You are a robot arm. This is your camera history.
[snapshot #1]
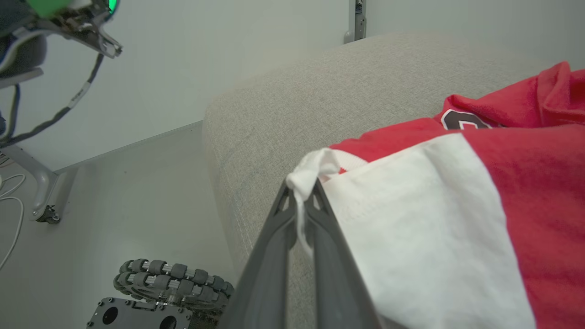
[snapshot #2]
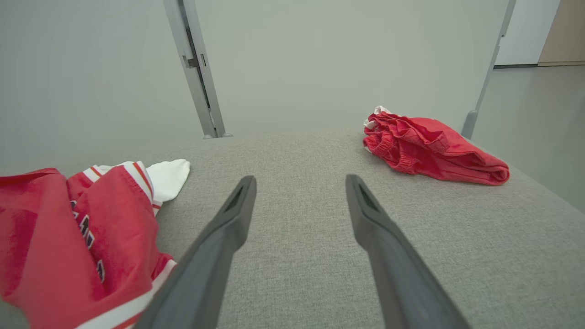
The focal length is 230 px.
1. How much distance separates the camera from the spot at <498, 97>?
210.6 centimetres
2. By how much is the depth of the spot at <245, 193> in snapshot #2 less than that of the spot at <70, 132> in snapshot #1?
57.4 centimetres
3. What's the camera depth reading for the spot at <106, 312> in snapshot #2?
11.8 centimetres
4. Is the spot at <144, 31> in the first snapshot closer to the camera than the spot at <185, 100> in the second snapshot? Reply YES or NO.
YES
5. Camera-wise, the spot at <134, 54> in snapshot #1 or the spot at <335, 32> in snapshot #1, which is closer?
The spot at <134, 54> in snapshot #1
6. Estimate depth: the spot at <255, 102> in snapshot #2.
76.5 centimetres
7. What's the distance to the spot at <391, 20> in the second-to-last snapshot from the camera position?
85.3 centimetres
